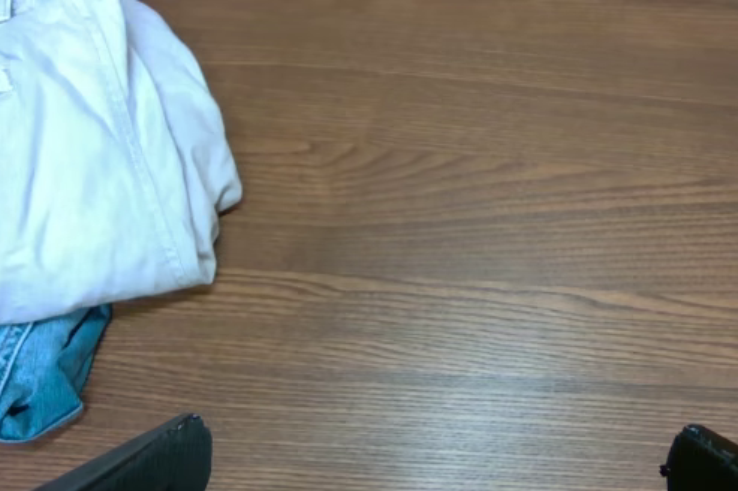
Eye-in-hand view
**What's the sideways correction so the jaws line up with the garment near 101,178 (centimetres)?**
left 21.3 cm

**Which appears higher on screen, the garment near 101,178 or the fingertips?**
the garment near 101,178

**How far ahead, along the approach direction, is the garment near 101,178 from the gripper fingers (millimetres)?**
224 mm

